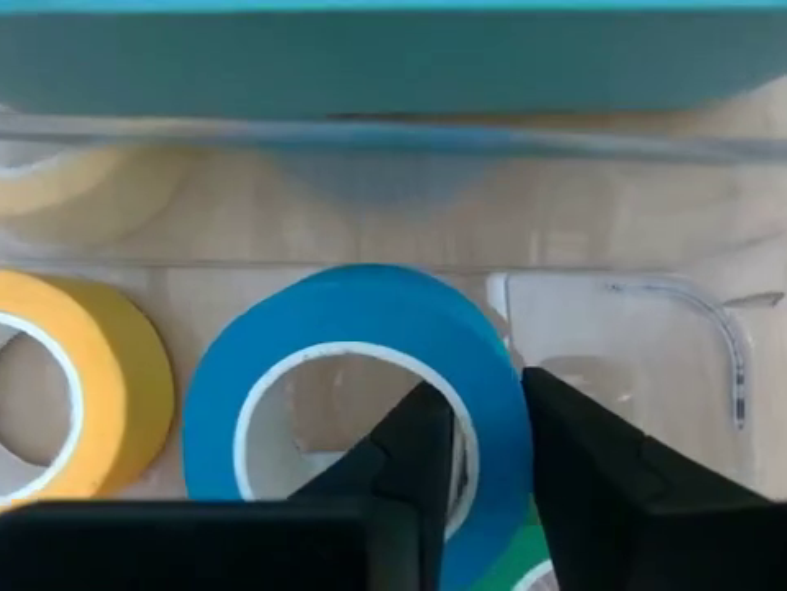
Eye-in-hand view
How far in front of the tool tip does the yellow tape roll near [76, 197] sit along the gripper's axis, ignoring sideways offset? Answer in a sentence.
For the fingertips to be even with the yellow tape roll near [76, 197], the arm must advance 2.0 inches.
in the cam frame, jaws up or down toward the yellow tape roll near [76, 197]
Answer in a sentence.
In my own camera frame, to point at the yellow tape roll near [76, 197] I have to go up.
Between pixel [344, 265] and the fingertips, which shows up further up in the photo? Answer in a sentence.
In the photo, pixel [344, 265] appears further up.
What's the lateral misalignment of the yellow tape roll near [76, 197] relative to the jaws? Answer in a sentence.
The lateral shift required before the jaws line up with the yellow tape roll near [76, 197] is 4.4 inches left.
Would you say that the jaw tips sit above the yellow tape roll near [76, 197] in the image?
No.
